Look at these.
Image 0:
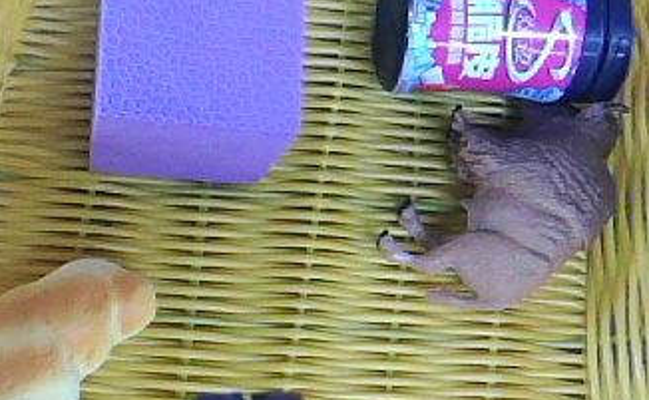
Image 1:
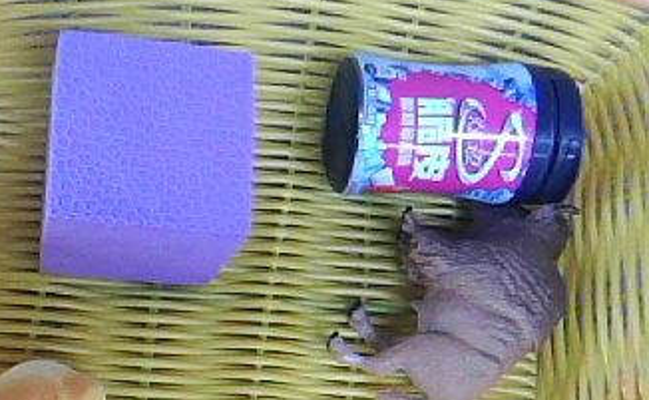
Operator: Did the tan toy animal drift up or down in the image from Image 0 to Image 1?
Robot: down
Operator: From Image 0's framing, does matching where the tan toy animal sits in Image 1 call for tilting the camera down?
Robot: no
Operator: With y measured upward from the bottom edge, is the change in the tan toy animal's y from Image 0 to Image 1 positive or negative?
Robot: negative
